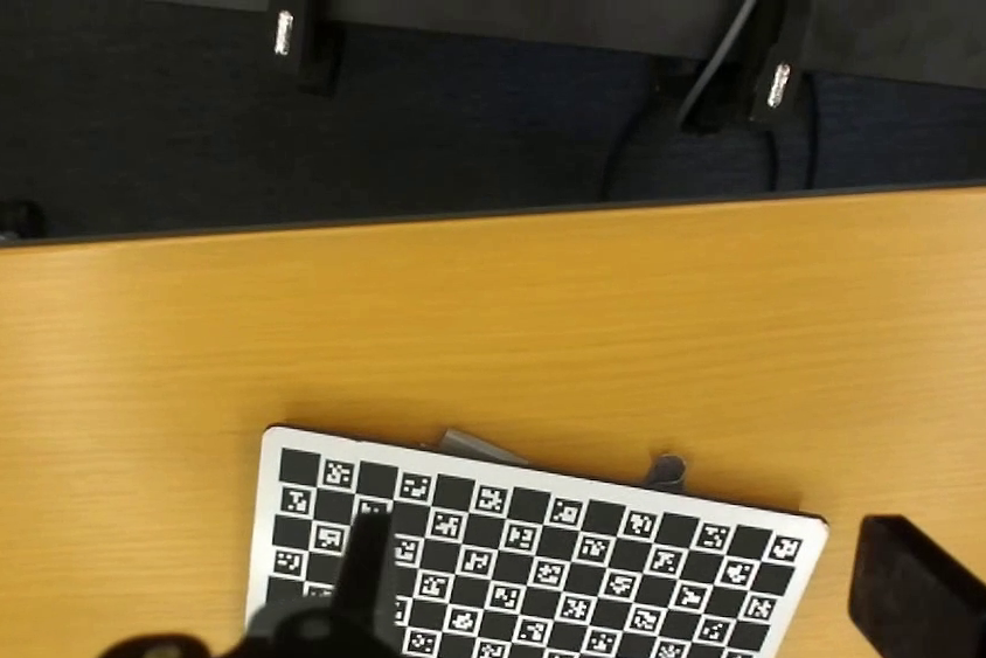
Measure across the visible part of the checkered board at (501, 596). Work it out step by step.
Actual size ≈ 29.6 cm
Endpoints: (252, 554), (778, 644)
Size in pixels = sqrt((778 - 252)^2 + (644 - 554)^2) = 534 px
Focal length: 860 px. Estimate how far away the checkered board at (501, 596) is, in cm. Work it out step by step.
Depth = focal length * actual size / size in pixels = 860 * 29.6 / 534 = 47.7 cm
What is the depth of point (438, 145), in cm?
133.4
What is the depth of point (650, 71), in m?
1.293
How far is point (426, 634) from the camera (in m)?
0.482
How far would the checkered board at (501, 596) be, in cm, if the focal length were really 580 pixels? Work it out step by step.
Depth = focal length * actual size / size in pixels = 580 * 29.6 / 534 = 32.1 cm
